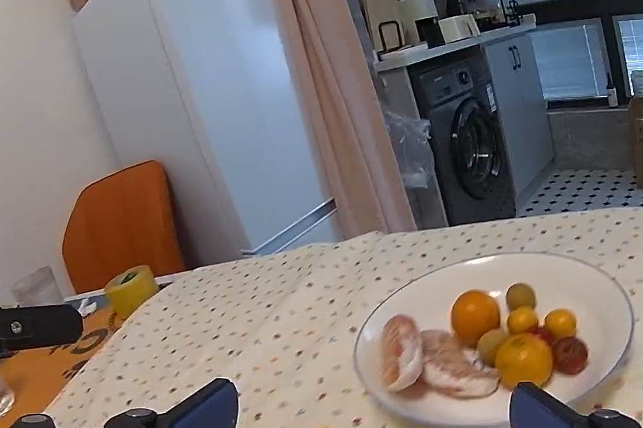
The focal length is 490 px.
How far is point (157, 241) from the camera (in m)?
1.147
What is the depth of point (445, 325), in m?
0.402
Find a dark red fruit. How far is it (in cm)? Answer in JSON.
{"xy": [569, 352], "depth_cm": 30.7}
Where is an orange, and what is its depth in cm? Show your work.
Pixel: (474, 312)
Opposite edges: (454, 331), (493, 300)
Size in the image = √((493 − 454)² + (331 − 300)²) = 50 px
Physical size ≈ 3.8 cm
Distance from the camera = focal length × physical size / size in the image = 490 × 3.8 / 50 = 37.2 cm
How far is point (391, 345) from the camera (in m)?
0.345
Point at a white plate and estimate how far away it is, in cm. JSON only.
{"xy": [565, 282], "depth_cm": 37.7}
